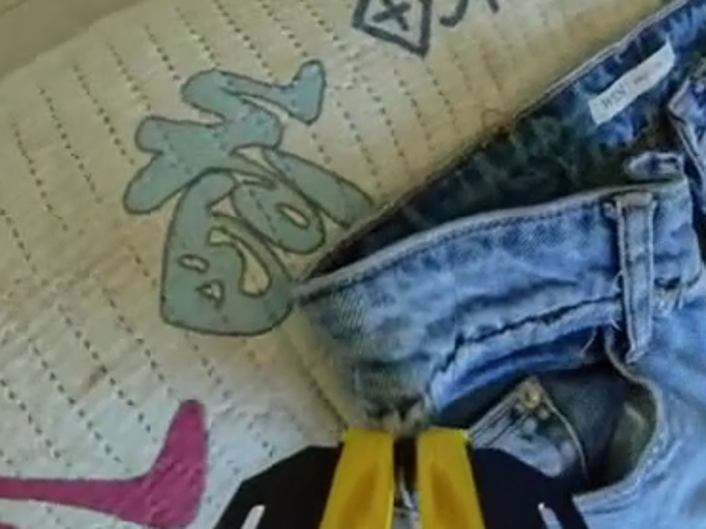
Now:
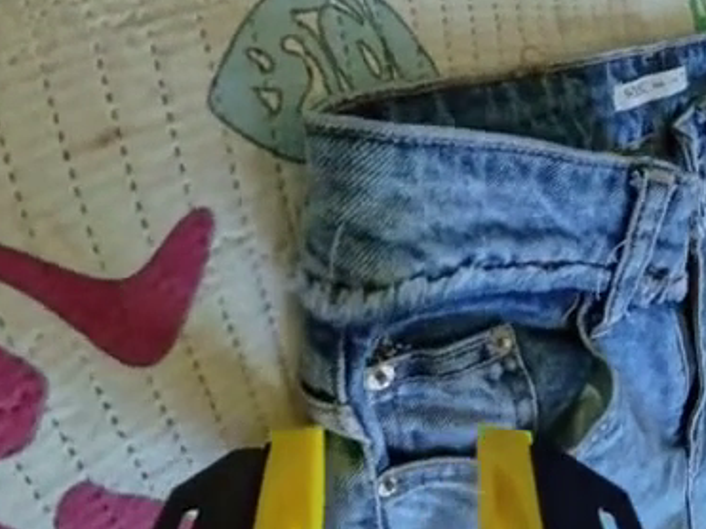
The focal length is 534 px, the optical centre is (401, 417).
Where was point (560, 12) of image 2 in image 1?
[490, 60]
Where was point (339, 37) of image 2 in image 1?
[257, 209]
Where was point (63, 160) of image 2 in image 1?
[70, 405]
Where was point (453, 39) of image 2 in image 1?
[373, 152]
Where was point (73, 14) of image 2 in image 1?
[32, 286]
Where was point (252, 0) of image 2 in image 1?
[168, 213]
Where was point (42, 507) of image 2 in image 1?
out of view
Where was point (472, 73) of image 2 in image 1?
[415, 172]
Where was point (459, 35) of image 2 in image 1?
[378, 145]
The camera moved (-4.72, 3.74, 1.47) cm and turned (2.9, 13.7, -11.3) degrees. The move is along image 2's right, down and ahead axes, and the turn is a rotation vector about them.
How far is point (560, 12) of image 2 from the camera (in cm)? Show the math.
In image 1: (490, 60)
Lens distortion: too large to triangulate
Estimated depth ≈ 16.4 cm
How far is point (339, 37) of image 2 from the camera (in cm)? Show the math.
In image 1: (257, 209)
Lens distortion: too large to triangulate
Estimated depth ≈ 12.2 cm
